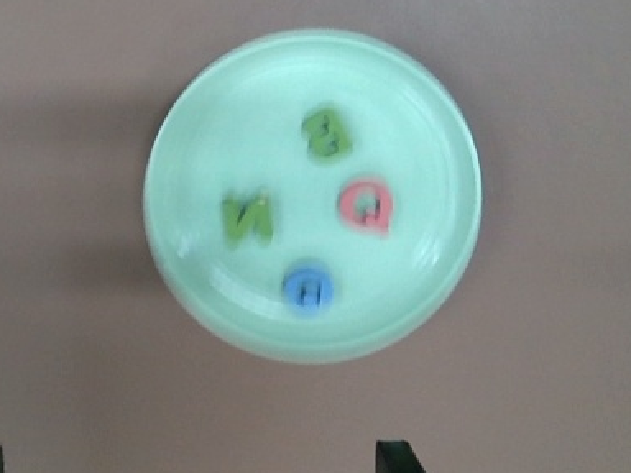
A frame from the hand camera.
For alignment with the mint green plate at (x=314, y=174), what lateral step should the arm take?
A. right 7 cm
B. left 7 cm
A
How far ahead along the tool axis is the mint green plate from the TCP?
A. 25 cm
B. 44 cm
A
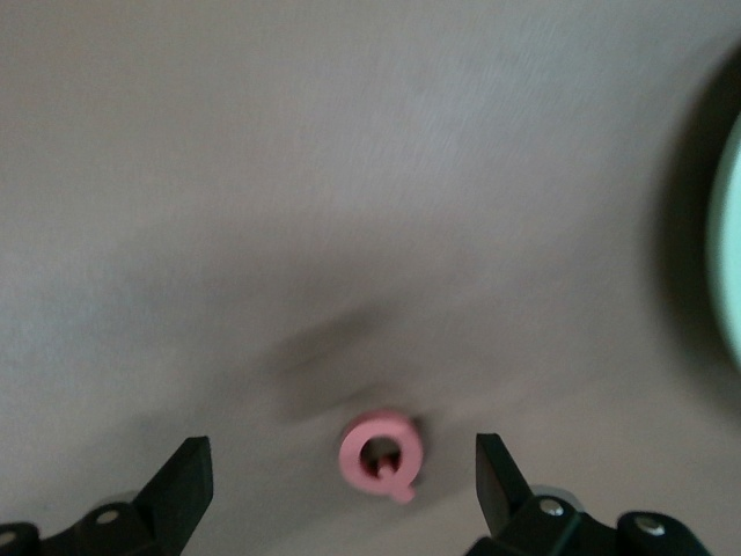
For alignment with the mint green plate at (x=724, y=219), what lateral step should the arm take?
A. left 13 cm
B. right 13 cm
B
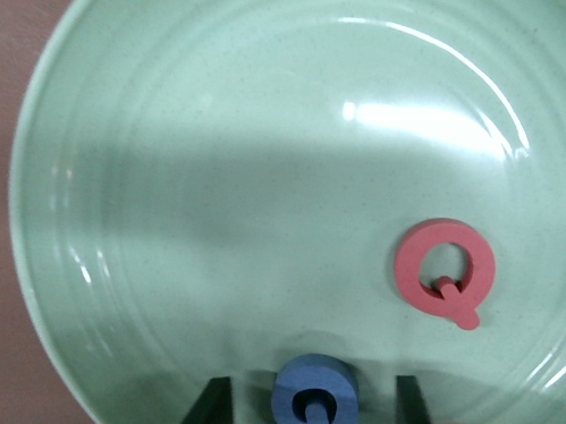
For alignment with the mint green plate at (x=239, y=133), what lateral step should the arm take?
A. left 2 cm
B. right 2 cm
A
